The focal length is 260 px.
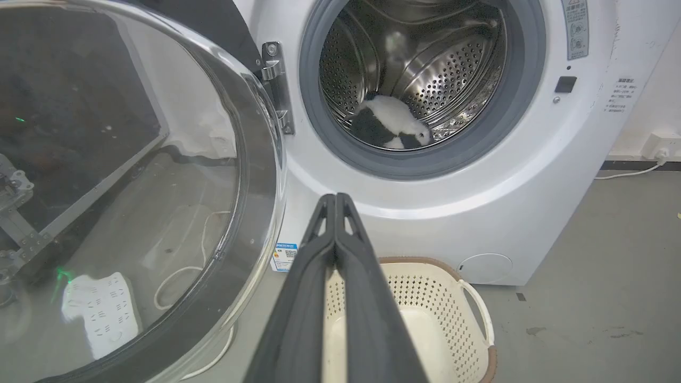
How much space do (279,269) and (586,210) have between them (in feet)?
3.152

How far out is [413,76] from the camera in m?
0.711

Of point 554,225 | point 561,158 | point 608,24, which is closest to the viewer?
point 608,24

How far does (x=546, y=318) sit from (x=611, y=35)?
0.563 m

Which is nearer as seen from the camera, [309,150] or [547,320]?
[309,150]

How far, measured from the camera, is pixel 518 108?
0.374 meters

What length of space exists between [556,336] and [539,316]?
0.047m

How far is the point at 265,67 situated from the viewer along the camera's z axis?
1.158ft

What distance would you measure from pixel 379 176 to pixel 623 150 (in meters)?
1.066

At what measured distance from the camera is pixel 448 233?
1.678 ft

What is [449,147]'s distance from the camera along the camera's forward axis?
45.7 centimetres

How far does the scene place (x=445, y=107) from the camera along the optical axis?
0.658m

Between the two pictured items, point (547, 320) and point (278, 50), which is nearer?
point (278, 50)

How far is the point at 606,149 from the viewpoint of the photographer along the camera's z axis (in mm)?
371

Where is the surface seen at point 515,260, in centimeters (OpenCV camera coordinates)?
(37.3, 16.0, 53.9)

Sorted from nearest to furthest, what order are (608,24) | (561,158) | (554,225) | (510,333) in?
(608,24)
(561,158)
(554,225)
(510,333)

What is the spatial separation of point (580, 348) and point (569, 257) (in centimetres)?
25.5

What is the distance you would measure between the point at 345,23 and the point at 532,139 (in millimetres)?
508

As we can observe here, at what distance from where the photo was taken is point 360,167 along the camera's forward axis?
18.55 inches

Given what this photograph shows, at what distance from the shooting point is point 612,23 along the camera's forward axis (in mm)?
287

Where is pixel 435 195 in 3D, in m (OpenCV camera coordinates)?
(0.178, 0.019, 0.481)

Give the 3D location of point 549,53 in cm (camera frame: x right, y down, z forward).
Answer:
(27.6, -17.4, 32.8)

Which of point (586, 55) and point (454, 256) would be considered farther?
point (454, 256)
